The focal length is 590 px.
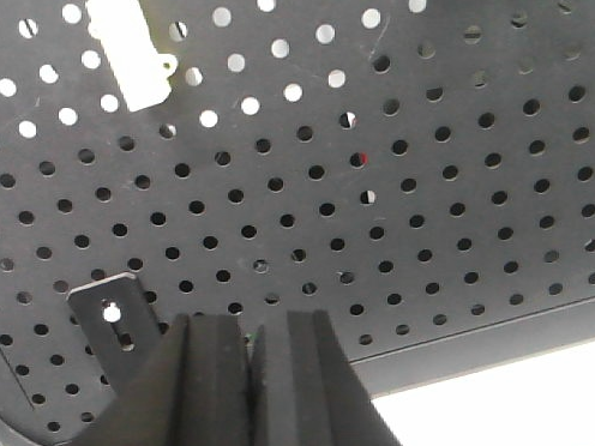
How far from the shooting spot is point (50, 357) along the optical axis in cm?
24.6

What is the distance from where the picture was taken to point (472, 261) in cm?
23.5

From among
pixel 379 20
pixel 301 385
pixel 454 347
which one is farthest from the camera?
pixel 454 347

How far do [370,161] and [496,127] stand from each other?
0.147 ft

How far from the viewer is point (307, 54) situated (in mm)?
201

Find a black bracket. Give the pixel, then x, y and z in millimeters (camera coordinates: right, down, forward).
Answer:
(114,314), at (-72, 36, 231)

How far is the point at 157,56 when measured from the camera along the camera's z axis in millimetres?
185

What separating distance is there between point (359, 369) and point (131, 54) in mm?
148

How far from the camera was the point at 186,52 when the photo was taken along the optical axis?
19.5 centimetres

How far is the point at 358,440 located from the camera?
77 mm

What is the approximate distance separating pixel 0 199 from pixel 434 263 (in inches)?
6.53

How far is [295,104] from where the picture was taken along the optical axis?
204 millimetres

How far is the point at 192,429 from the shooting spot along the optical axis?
8.1 cm

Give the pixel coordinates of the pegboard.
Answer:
(360,217)

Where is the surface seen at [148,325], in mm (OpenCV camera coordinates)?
(-53, 37, 209)

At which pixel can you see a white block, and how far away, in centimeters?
[130, 48], 16.4 centimeters

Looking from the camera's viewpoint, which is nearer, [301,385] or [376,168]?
[301,385]

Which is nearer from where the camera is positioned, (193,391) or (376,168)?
(193,391)

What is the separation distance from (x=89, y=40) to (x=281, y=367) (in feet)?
0.498

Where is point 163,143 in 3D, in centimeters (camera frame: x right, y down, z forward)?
(-4.7, -2.8, 20.6)
